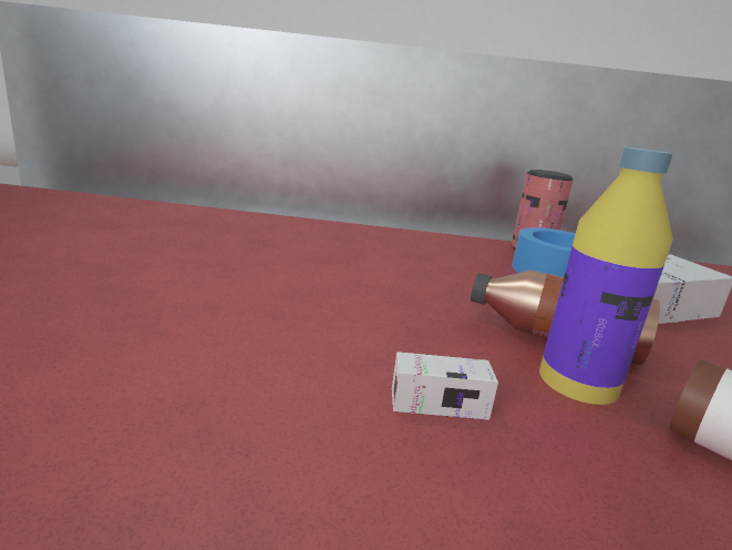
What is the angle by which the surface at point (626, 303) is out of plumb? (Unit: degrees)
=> 0°
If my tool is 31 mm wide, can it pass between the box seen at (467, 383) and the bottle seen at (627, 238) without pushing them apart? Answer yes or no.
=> Yes
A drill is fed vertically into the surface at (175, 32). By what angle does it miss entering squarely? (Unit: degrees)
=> 90°
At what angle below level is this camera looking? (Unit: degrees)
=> 21°
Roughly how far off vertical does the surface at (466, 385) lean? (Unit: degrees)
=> 0°
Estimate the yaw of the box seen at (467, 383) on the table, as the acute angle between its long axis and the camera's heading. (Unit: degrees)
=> 88°
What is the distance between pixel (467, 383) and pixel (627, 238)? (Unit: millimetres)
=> 143 mm
